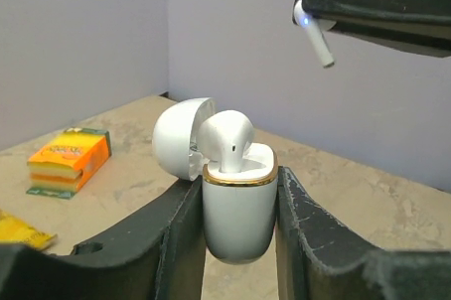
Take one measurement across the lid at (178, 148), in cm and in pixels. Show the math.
Real size: about 2.4 cm
Endpoints: (173, 175), (189, 99)
Size in pixels = sqrt((189 - 173)^2 + (175 - 99)^2) = 78 px
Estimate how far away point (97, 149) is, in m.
0.616
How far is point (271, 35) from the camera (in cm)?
78.8
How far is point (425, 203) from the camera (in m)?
0.621
